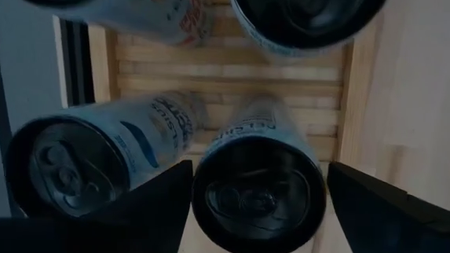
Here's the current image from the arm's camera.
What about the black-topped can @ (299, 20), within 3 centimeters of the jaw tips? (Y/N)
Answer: N.
